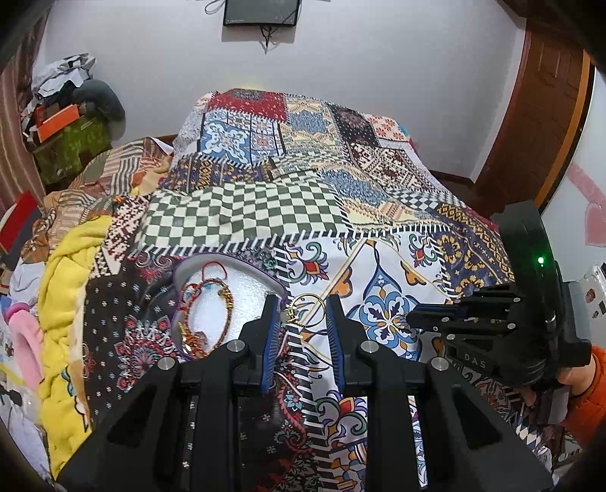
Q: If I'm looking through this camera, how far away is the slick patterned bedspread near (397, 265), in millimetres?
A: 244 mm
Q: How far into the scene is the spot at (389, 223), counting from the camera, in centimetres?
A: 28.2 cm
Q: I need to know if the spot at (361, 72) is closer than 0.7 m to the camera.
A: No
